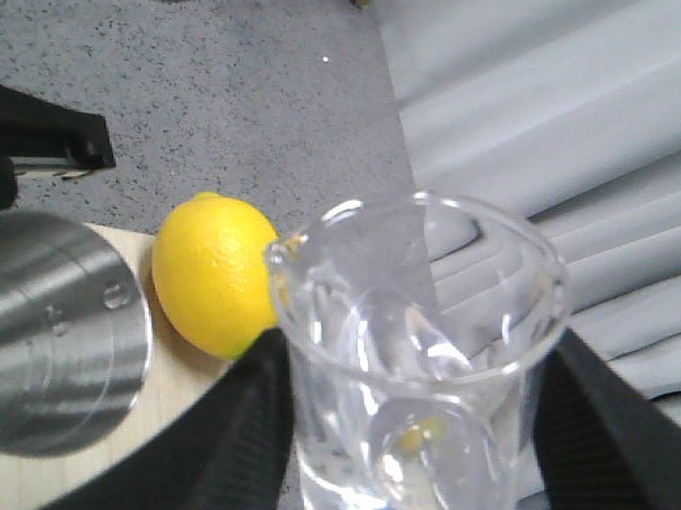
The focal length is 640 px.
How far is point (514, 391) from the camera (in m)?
0.095
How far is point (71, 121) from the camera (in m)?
0.196
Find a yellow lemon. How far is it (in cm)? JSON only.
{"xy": [206, 262], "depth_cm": 30.8}
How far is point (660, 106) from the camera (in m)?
0.595
